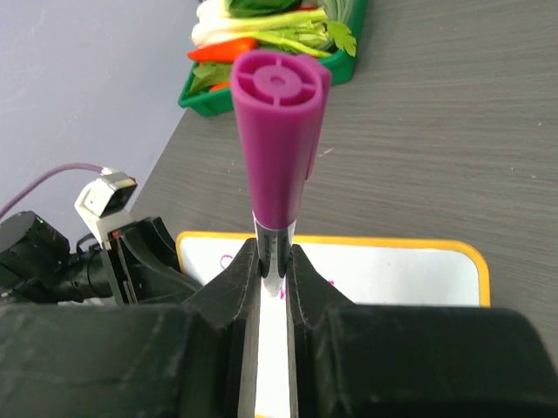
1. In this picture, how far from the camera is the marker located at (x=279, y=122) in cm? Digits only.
4.8
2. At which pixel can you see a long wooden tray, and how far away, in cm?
Not visible.
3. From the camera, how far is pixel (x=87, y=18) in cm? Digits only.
64.0
